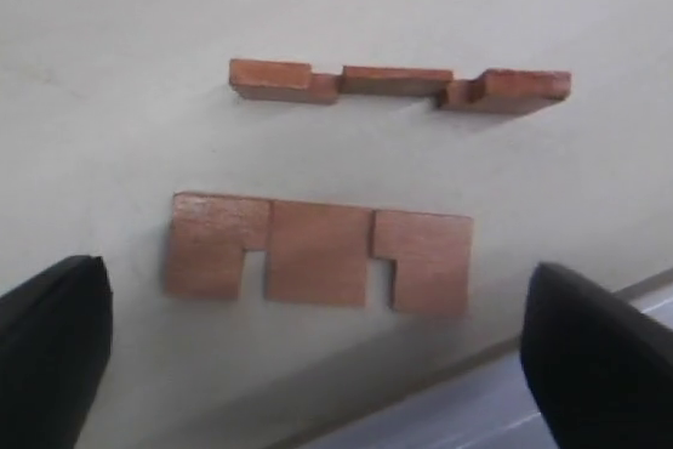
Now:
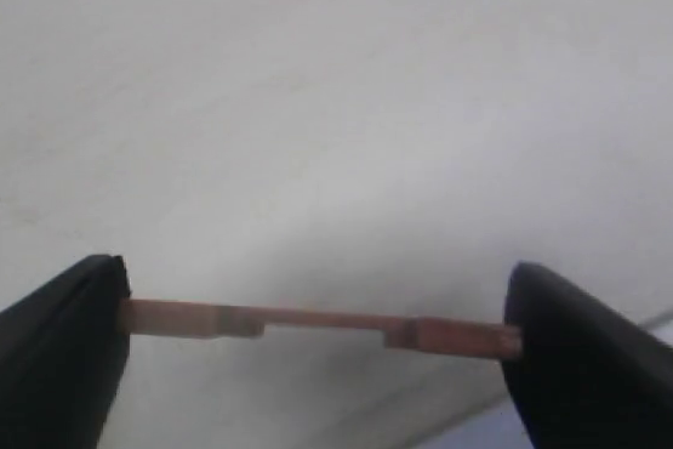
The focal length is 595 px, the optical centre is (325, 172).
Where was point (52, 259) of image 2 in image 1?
[18, 110]
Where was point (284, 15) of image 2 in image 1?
out of view
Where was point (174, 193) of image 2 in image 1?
[195, 43]
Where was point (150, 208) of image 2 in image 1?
[162, 58]
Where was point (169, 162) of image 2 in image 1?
[190, 0]
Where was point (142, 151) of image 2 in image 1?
out of view
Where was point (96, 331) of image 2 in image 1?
on the gripper
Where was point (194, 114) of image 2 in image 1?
out of view
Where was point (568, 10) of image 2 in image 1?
out of view
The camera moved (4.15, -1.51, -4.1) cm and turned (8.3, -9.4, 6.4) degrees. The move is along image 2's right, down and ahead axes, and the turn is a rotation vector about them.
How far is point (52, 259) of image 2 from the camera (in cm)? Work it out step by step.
Match in image 1: (18, 110)
Lens distortion: small
Corrected for the turn = (18, 110) rotated by (-8.3, 9.4, -6.4) degrees = (133, 225)
Parallax in x = 133 - 52 = 81 px
Pixels from centre = 133 - 325 = -192 px
Depth = (focal length * move right - pixels from centre * move ahead) / parallax = (595 * 4.15 - (-192) * (-4.1)) / 81 = (2469.25 - 787.2) / 81 = 1682.05 / 81 = 20.8 cm
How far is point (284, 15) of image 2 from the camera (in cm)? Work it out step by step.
Match in image 1: out of view, so can't triangulate
Depth by eye ~ 20.6 cm
